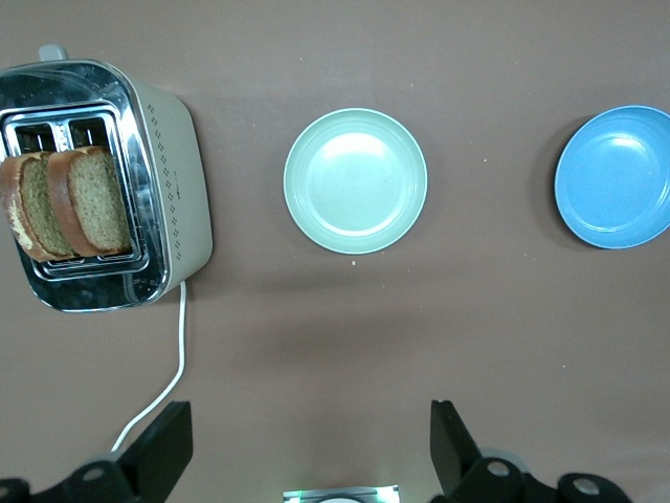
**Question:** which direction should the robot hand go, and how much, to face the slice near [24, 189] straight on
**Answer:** left: 11.0 inches; up: 4.1 inches

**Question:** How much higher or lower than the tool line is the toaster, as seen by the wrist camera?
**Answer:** up: 7.3 inches

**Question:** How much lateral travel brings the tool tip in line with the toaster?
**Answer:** left: 10.0 inches

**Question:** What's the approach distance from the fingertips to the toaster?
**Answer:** 9.2 inches

